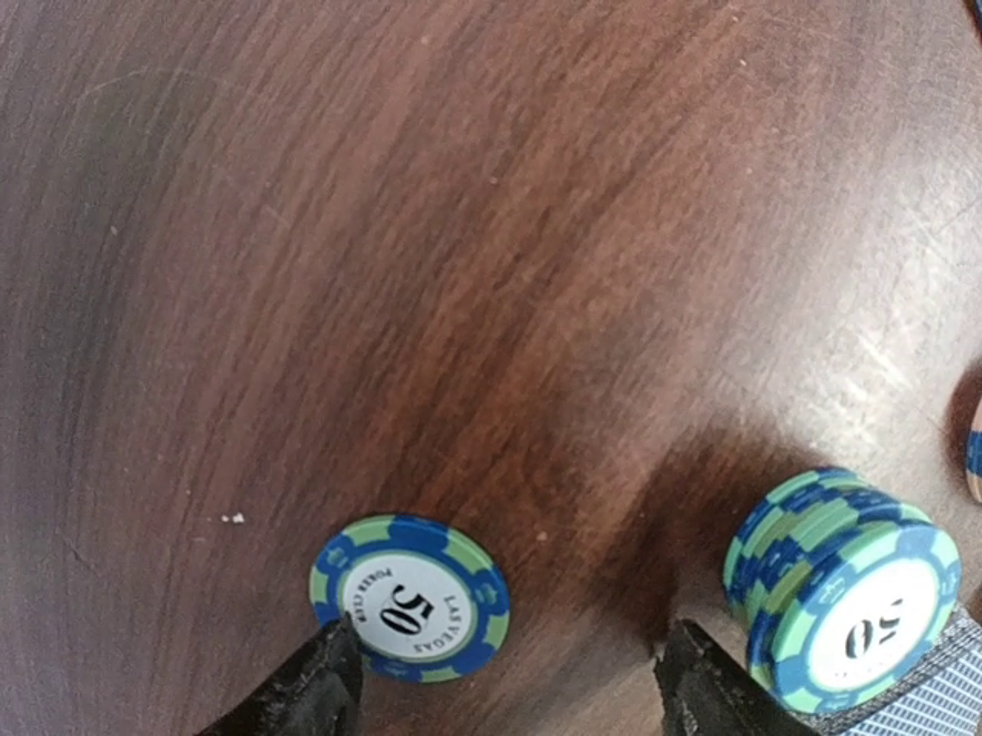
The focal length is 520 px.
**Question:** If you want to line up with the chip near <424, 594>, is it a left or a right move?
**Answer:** left

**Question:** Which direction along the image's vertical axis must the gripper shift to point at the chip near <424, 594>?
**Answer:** up

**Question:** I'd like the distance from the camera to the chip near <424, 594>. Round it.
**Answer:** 4 inches

